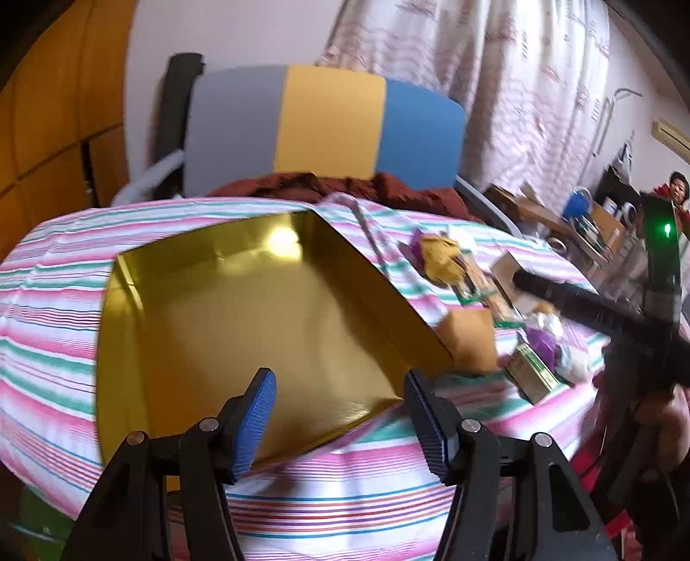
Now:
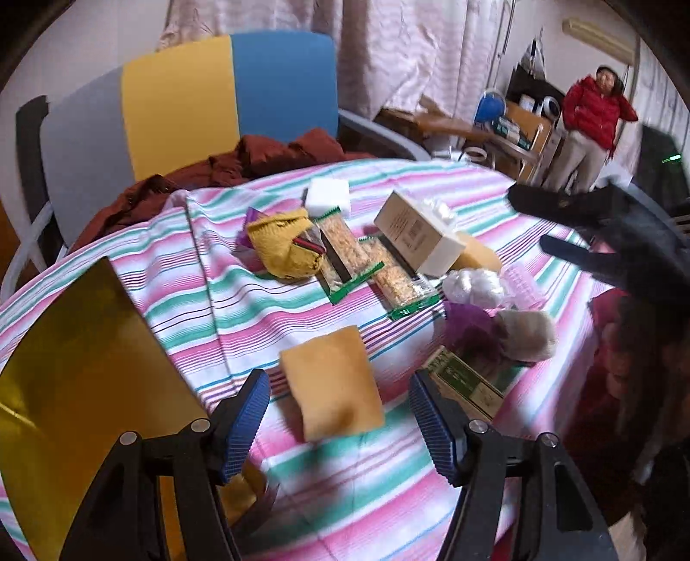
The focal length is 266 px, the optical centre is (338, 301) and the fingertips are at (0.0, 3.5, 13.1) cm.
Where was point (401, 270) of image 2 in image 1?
[504, 300]
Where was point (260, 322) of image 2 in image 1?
[422, 298]
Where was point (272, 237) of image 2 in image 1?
[438, 250]
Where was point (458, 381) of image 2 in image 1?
[534, 363]
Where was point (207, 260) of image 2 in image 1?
[382, 249]
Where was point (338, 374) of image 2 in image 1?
[477, 332]
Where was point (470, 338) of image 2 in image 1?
[540, 352]
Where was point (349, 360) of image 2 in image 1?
[485, 326]
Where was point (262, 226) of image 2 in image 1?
[433, 241]
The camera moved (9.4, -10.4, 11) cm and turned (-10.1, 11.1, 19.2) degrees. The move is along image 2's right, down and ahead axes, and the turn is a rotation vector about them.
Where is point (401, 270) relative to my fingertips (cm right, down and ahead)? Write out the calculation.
In image 1: (504, 300)
Lens distortion: too large to triangulate
Estimated depth ≈ 26.8 cm
Right of the camera ≈ 6.5 cm
Down from the camera ≈ -3.1 cm
From the fingertips = (right, down, depth) − fingertips = (6.5, -3.1, 26.8) − (0.0, 3.5, 13.1) = (6.5, -6.6, 13.7) cm
Is that point where the fingertips would close? no
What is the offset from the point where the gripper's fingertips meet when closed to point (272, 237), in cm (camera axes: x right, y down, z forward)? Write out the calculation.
In image 1: (438, 250)
Lens distortion: too large to triangulate
Estimated depth ≈ 23.6 cm
Right of the camera ≈ -6.2 cm
Down from the camera ≈ -5.9 cm
From the fingertips = (right, down, depth) − fingertips = (-6.2, -5.9, 23.6) − (0.0, 3.5, 13.1) = (-6.2, -9.4, 10.5) cm
Is that point where the fingertips would close? no
